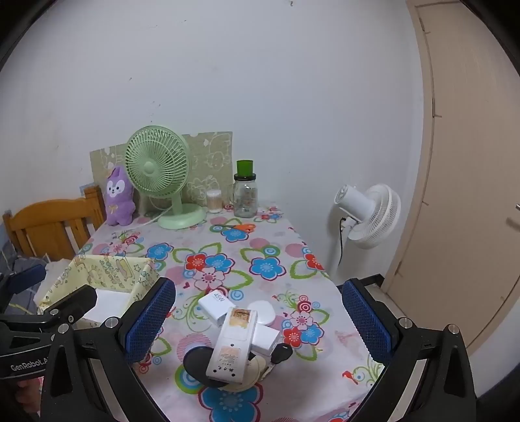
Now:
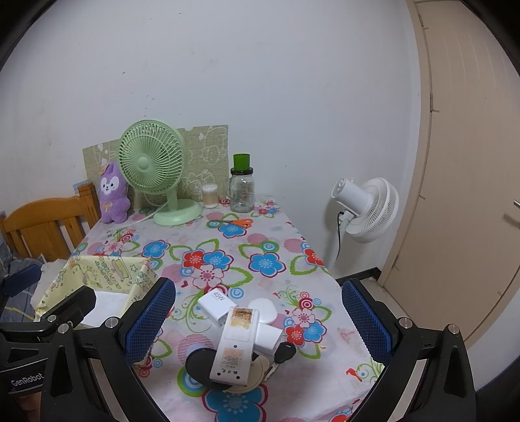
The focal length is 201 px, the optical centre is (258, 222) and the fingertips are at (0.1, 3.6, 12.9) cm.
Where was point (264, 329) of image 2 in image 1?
[262, 330]
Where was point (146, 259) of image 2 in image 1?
[149, 260]
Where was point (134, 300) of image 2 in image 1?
[136, 298]
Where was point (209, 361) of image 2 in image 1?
[206, 358]
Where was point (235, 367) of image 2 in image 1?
[231, 364]
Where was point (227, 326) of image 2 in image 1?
[226, 325]
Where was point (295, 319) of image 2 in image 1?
[293, 321]
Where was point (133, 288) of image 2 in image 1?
[136, 286]
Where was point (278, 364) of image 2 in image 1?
[275, 364]
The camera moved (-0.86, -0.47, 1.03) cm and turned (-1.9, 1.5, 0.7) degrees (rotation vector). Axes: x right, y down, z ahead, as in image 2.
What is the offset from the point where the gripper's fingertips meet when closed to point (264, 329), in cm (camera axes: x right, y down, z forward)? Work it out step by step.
Same point in image 1: (262, 330)
Lens distortion: too large to triangulate
Depth ~ 25.8 cm
Right of the camera ~ 0.9 cm
Down from the camera ~ 15.5 cm
Offset = (right, down, depth) - fingertips = (0.9, 15.5, 25.8) - (0.1, 3.6, 12.9) = (0.8, 11.9, 12.9) cm
Would the fingertips close on that exact spot? no
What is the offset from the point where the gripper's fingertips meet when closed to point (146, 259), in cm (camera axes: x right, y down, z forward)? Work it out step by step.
Same point in image 1: (149, 260)
Lens distortion: too large to triangulate
Depth ~ 28.5 cm
Right of the camera ~ -18.3 cm
Down from the camera ~ 6.1 cm
Offset = (right, down, depth) - fingertips = (-18.3, 6.1, 28.5) - (0.1, 3.6, 12.9) = (-18.4, 2.5, 15.6) cm
Would the fingertips close on that exact spot? no
